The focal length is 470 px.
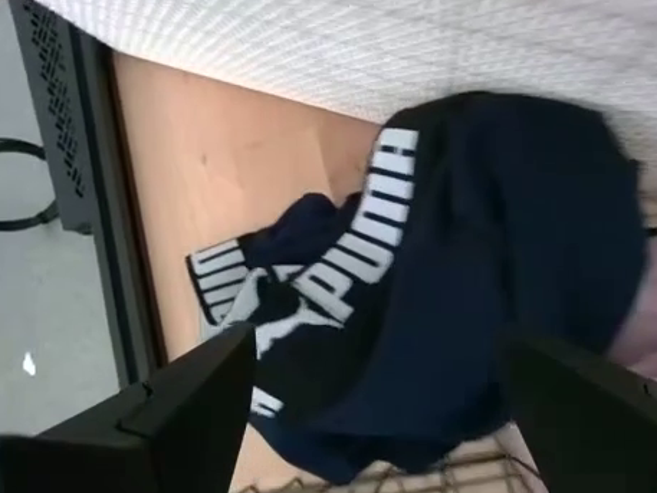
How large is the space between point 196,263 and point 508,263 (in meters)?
0.161

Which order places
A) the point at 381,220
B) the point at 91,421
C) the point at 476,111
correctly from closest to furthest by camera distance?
the point at 91,421 → the point at 476,111 → the point at 381,220

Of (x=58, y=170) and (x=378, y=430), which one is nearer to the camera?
(x=378, y=430)

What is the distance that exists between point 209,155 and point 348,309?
148mm

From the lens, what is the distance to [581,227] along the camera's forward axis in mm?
134

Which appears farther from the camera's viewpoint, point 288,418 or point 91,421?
point 288,418

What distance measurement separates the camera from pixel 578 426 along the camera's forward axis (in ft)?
0.248

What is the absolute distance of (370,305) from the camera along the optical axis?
0.528 feet

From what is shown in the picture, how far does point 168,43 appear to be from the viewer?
0.222 metres

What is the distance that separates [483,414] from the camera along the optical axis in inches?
6.05

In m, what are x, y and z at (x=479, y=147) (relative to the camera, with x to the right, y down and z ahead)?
(0.045, -0.030, 0.140)

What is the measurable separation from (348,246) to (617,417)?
0.118 metres

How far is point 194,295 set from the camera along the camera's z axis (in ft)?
0.850

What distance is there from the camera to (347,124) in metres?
0.249

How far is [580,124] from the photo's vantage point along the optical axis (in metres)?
0.132

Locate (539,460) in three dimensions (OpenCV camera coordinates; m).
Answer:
(0.040, 0.041, 0.087)

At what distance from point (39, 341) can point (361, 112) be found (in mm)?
1359

